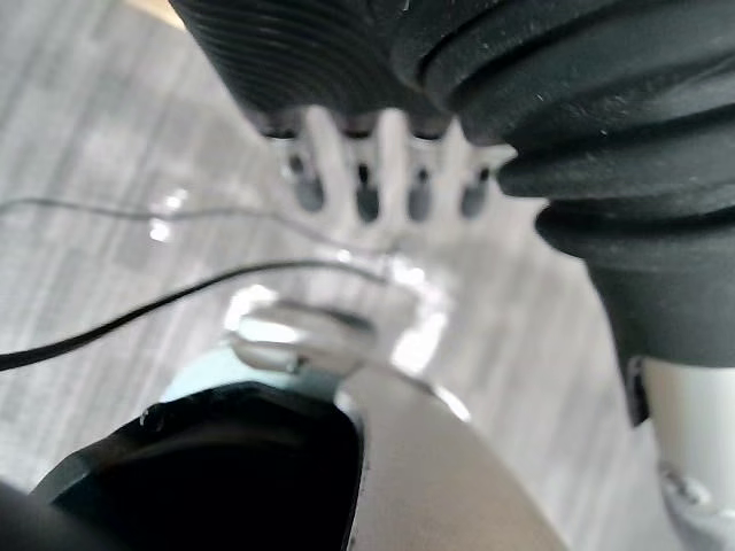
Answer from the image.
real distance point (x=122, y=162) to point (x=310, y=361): 55 centimeters
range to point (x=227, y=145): 58 centimeters
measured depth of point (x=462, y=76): 6 centimeters
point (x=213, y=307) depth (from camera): 58 centimeters
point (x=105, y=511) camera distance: 15 centimeters
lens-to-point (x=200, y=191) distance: 57 centimeters
